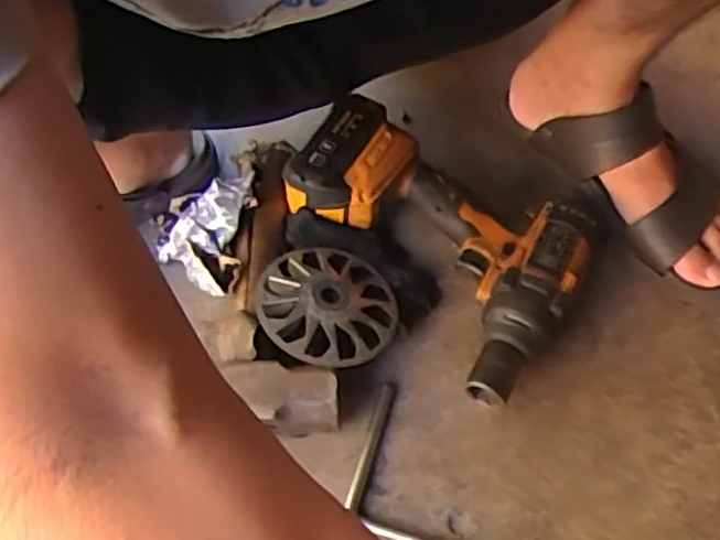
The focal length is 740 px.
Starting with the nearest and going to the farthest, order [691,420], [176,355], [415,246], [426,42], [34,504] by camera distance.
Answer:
[34,504] < [176,355] < [426,42] < [691,420] < [415,246]

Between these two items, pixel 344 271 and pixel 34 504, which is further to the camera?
pixel 344 271

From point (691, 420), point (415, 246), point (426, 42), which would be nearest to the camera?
point (426, 42)

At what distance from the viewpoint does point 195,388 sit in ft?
0.675

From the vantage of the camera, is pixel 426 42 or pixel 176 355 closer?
pixel 176 355

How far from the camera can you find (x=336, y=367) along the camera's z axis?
51.9cm

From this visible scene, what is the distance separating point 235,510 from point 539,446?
38.3 centimetres

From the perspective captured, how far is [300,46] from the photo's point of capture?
0.495 m

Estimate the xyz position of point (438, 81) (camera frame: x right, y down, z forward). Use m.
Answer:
(0.077, -0.186, 0.729)

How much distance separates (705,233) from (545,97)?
6.58 inches

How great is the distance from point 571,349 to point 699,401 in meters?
0.098

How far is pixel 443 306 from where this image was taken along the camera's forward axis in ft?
1.934

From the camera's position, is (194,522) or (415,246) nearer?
(194,522)

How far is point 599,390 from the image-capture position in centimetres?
55.3

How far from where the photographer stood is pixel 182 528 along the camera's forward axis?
177 mm

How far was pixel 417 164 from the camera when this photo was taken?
0.610 m

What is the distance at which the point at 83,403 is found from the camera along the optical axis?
0.609 feet

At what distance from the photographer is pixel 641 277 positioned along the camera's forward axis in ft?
1.956

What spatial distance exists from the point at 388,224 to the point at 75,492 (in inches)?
18.10

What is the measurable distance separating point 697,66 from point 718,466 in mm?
426

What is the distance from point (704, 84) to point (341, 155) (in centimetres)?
40.0

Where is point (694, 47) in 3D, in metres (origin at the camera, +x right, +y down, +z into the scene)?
(0.345, -0.229, 0.766)

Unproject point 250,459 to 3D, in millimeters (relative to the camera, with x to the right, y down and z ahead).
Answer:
(-30, 52, 203)
